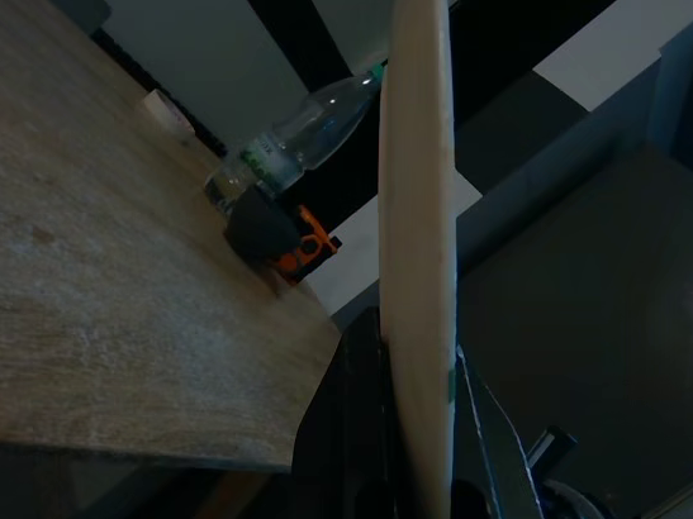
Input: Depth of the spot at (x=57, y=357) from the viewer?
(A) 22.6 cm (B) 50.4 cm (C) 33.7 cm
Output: A
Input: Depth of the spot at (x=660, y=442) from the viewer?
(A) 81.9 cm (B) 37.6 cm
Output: A
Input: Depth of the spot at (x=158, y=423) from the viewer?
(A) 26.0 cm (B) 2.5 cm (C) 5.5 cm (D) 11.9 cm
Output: A
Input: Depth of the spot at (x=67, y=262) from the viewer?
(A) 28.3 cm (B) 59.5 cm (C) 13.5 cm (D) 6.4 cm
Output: A
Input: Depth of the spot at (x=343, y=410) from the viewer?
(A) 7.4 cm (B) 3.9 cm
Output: A
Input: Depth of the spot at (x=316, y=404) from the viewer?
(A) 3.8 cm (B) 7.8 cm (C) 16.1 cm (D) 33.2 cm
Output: B
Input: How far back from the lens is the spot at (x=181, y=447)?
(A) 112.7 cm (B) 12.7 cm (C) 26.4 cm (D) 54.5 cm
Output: C
